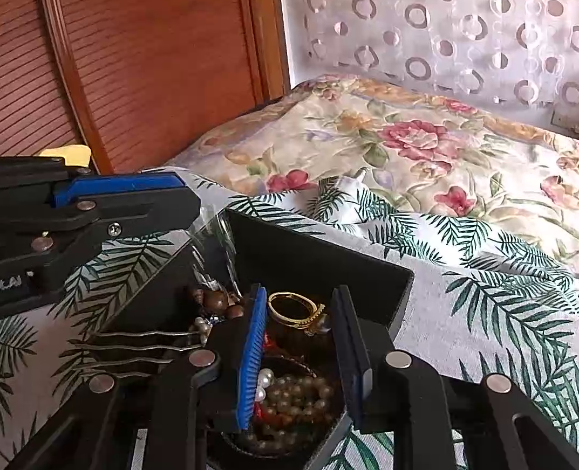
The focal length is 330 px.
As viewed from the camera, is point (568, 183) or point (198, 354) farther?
point (568, 183)

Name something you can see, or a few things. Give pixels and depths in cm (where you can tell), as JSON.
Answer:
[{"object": "black jewelry box", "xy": [327, 260], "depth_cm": 18.3}, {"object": "gold ring", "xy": [294, 309]}, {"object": "floral quilt", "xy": [408, 151], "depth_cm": 86.7}, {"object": "silver wavy hair comb", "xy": [139, 351], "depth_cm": 15.8}, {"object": "palm-leaf cloth", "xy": [543, 335], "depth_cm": 16.8}, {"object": "red-brown wooden wardrobe", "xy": [129, 11], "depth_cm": 68.0}]

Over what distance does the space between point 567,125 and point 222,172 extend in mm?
1827

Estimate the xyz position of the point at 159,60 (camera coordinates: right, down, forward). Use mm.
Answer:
(-392, -513, 838)

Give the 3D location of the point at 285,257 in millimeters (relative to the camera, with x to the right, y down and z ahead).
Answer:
(-2, 13, 200)

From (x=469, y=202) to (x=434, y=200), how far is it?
87 mm

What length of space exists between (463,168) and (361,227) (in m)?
0.413

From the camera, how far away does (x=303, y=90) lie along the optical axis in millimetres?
1200

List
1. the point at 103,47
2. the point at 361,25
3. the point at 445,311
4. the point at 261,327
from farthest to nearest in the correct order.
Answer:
the point at 361,25 → the point at 103,47 → the point at 445,311 → the point at 261,327

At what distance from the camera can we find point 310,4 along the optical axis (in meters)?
1.731

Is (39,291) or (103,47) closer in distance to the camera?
(39,291)

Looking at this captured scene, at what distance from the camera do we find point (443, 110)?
1045 mm

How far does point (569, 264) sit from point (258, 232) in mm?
663

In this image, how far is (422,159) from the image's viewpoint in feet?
2.721

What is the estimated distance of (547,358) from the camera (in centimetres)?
15.5

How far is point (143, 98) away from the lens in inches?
33.42

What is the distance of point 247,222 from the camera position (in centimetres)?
20.5

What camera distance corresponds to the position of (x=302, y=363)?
17.4cm
